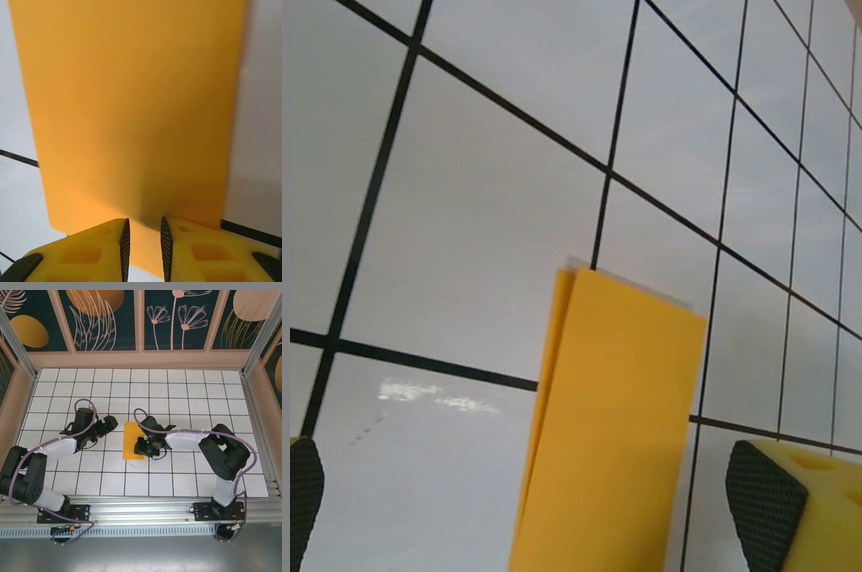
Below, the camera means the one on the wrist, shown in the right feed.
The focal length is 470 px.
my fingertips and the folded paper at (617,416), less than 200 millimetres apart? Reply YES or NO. YES
